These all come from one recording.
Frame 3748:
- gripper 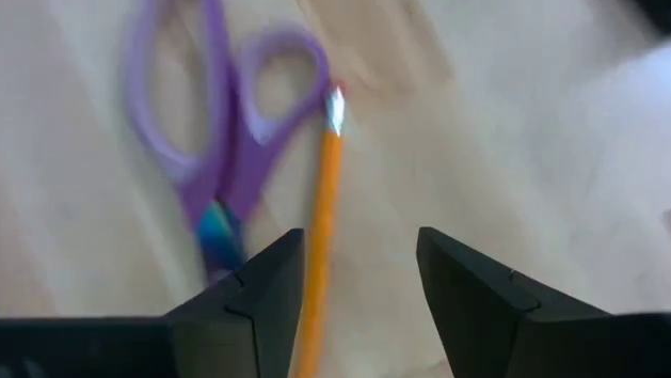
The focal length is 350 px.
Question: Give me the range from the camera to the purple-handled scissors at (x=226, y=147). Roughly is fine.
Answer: Roughly 126 mm.

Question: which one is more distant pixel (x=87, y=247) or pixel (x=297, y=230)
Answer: I think pixel (x=87, y=247).

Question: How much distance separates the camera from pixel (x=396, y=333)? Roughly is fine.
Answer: Its depth is about 126 mm.

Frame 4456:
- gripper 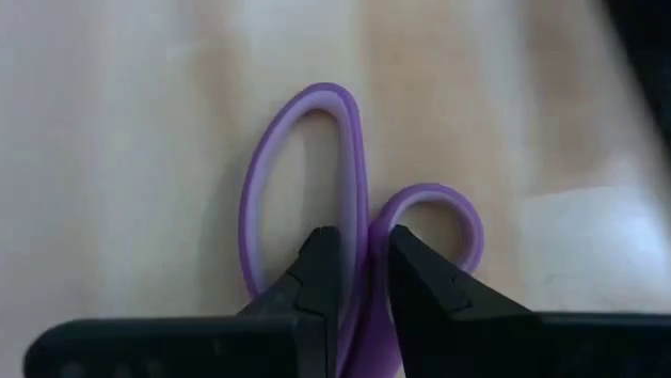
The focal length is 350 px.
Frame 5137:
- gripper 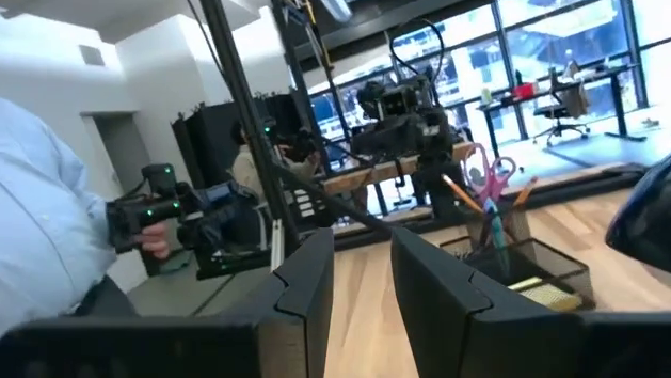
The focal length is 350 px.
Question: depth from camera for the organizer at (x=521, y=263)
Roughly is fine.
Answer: Somewhere near 474 mm.

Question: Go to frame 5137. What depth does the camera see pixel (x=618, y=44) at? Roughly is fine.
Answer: Its depth is about 4050 mm.

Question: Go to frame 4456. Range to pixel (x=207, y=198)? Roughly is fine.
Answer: 79 mm.

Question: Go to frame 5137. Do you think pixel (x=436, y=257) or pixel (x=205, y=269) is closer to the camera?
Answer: Pixel (x=436, y=257) is the nearer one.

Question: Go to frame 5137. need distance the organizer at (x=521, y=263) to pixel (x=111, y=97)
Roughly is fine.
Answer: It comes to 4974 mm.

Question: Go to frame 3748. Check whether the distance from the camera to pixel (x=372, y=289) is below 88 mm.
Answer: no

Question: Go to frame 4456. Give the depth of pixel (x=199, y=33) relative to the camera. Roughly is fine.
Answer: Pixel (x=199, y=33) sits about 85 mm away.

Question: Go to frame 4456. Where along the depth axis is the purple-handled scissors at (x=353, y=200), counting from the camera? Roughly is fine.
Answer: I'd say 82 mm.

